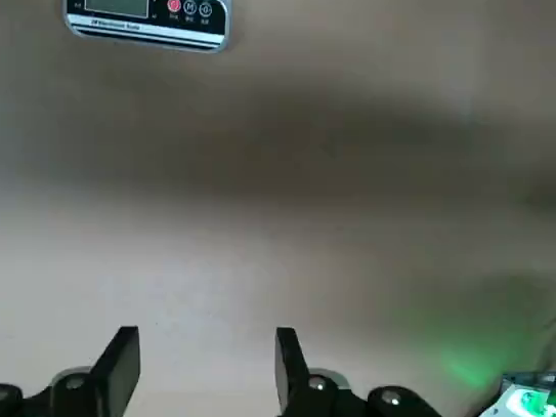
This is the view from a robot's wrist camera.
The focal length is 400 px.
finger alignment to the red button - Left 47 mm; up 218 mm.
approach-axis distance from the jaw tips to the red button - 234 mm.
